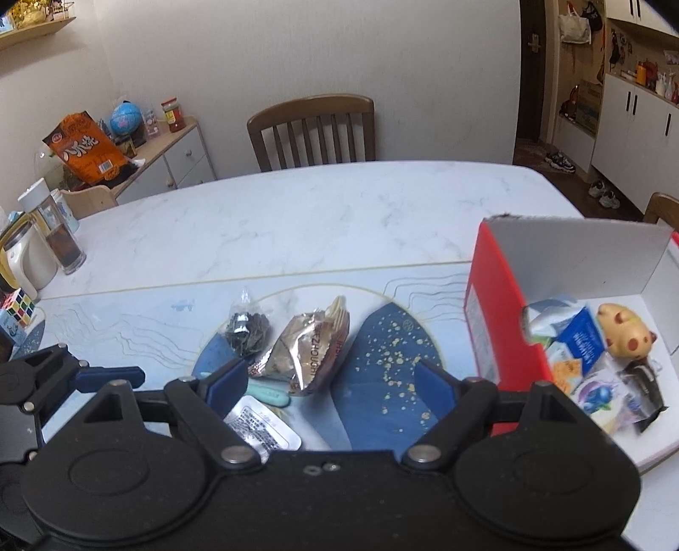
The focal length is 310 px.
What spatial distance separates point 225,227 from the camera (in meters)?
0.48

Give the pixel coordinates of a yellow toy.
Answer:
(623, 334)

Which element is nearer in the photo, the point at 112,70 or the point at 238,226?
the point at 238,226

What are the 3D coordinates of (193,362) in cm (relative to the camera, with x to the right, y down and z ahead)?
(-14.6, 7.8, 30.5)

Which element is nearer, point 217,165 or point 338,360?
point 338,360

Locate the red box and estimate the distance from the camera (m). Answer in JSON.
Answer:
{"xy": [501, 322], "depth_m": 0.202}

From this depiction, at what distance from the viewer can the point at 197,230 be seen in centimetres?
48.6

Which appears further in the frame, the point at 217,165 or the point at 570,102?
the point at 570,102

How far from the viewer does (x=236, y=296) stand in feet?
1.20

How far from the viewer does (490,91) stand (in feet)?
3.03

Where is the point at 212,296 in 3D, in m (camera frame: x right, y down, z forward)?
(-0.147, 0.009, 0.372)

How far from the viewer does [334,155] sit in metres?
1.15

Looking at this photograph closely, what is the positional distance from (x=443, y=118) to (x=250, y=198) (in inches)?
35.75

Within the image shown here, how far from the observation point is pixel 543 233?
233 mm

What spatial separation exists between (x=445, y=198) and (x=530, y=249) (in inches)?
9.28

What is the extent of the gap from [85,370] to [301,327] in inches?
6.96

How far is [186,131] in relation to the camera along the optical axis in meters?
0.99

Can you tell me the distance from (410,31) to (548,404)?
47.20 inches

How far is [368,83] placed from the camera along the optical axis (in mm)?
961
